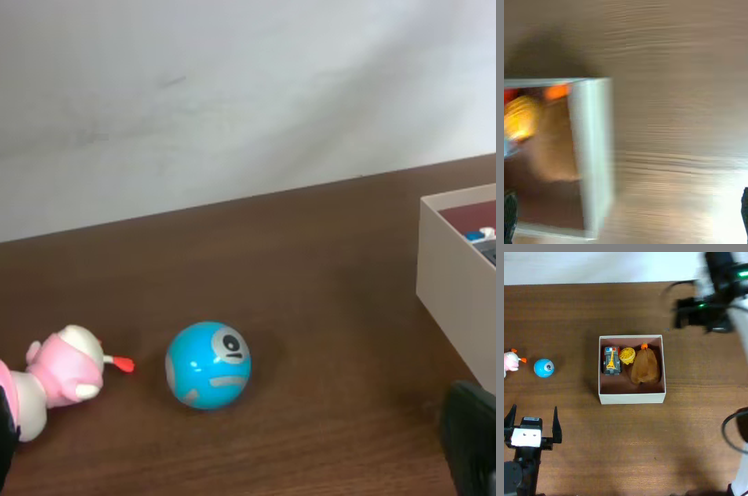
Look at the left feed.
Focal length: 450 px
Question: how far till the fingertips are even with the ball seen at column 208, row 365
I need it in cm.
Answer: 15.4

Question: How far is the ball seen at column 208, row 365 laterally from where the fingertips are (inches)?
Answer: left by 0.6

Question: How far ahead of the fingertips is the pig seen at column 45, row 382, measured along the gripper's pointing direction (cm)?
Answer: 17.4

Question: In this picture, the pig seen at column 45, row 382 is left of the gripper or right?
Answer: left

